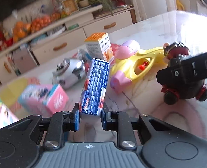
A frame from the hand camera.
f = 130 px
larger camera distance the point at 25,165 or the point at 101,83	The point at 101,83
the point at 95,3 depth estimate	116.3 cm
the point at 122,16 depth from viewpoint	120.4 cm
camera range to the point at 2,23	101.4 cm
